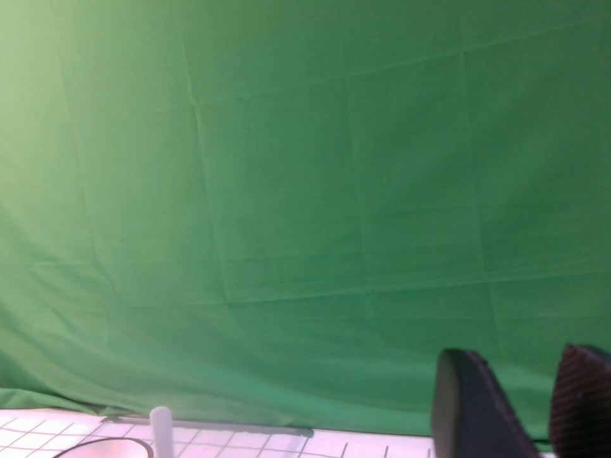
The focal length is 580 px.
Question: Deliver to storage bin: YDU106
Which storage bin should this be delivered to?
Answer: It should be delivered to storage bin YDU106.

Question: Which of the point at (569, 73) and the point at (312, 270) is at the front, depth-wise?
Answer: The point at (569, 73)

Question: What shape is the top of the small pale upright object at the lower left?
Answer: Rounded

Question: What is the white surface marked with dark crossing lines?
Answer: It looks like a tabletop with a grid pattern on it.

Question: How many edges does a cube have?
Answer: A cube has twelve edges.

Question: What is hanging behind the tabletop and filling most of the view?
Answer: It is a large green cloth hung as a backdrop.

